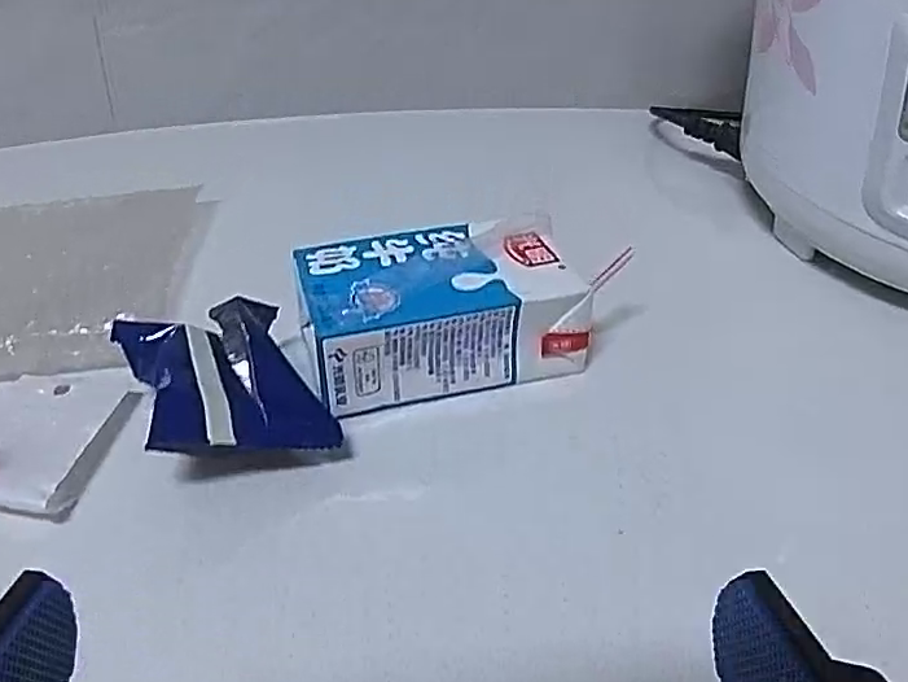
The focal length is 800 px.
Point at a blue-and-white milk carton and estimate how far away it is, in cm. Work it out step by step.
Pixel: (433, 323)
Edge pixels: (304, 335), (601, 290)
Apparent span = sqrt((601 - 304)^2 + (335 - 290)^2) = 300 px
Actual span: about 11.3 cm
Depth = focal length * actual span / apparent span = 800 * 11.3 / 300 = 30.1 cm
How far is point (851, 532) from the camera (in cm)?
24.2
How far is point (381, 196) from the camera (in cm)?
44.8
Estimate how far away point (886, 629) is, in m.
0.21
